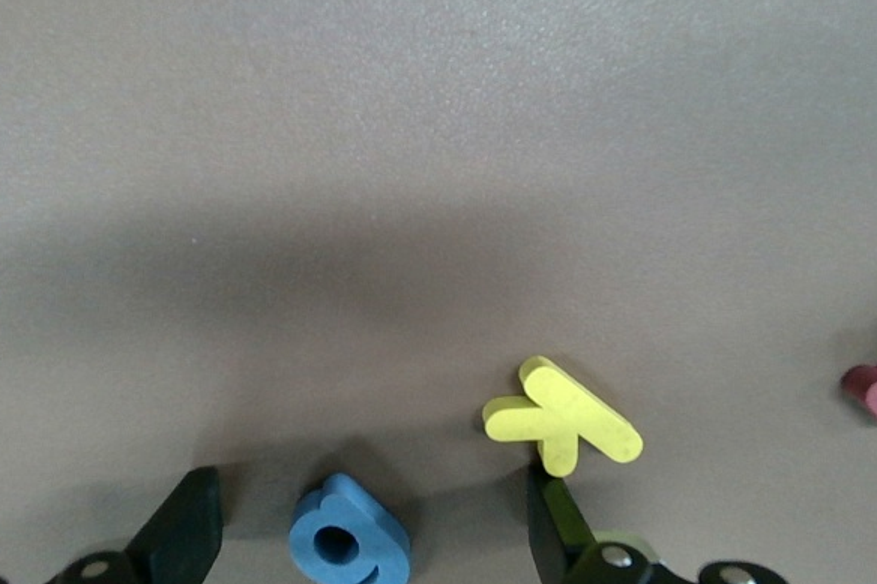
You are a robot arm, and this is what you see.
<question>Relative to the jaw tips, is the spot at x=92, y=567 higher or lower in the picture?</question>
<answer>Lower.</answer>
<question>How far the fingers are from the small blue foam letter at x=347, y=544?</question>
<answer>2.1 cm.</answer>
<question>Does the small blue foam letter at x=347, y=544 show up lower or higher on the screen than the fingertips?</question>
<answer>Lower.</answer>
